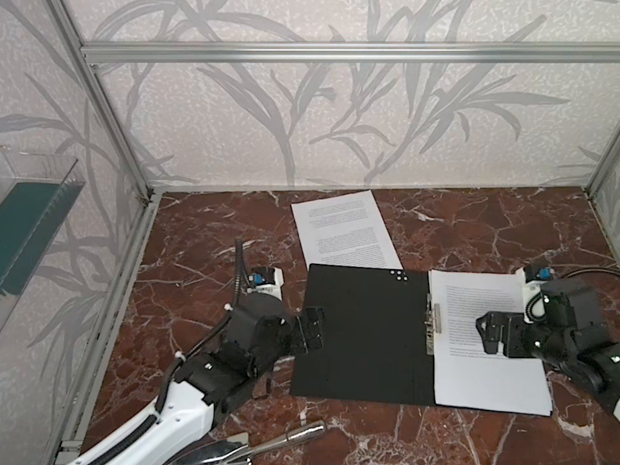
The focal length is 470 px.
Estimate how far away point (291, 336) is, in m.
0.74
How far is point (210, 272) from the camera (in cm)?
107.5
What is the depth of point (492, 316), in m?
0.73
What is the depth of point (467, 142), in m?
1.18
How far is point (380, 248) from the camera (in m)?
1.12
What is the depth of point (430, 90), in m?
1.07
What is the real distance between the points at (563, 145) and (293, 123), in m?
0.68
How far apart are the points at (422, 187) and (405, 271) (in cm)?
28.7
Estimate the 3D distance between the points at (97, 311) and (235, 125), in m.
0.53
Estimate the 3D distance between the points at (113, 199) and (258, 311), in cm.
71.4
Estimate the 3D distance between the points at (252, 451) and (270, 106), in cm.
72.1
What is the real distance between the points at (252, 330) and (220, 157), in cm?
70.5
